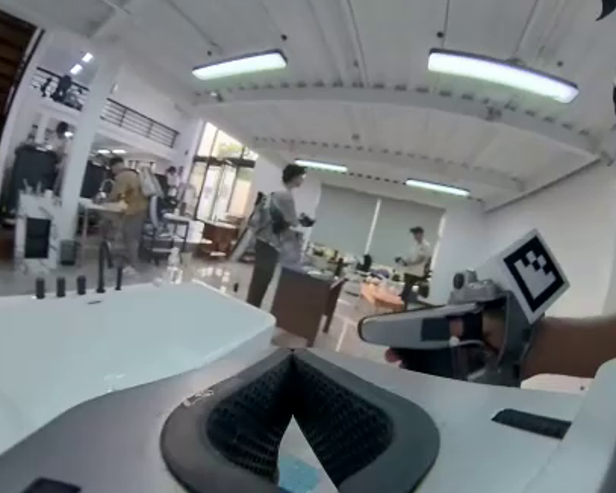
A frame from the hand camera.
How far are the point at (x=376, y=76) and the point at (x=432, y=155) from each other (meters)? 2.07
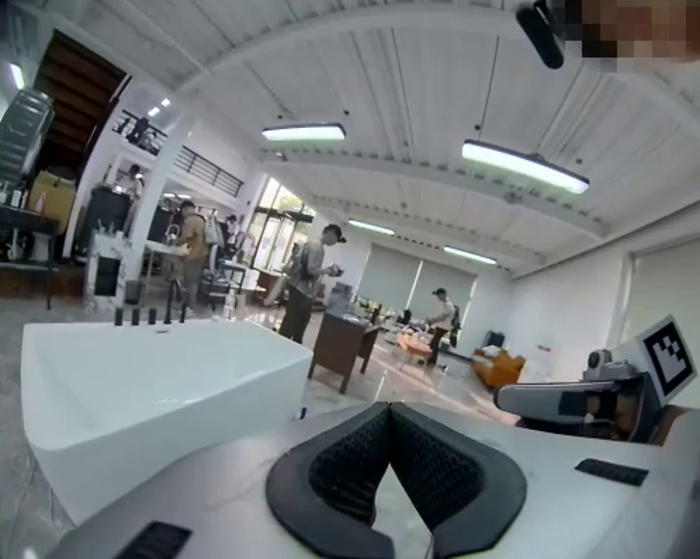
How far are the point at (x=353, y=150) and the point at (x=555, y=372) from each other (meters)? 4.39
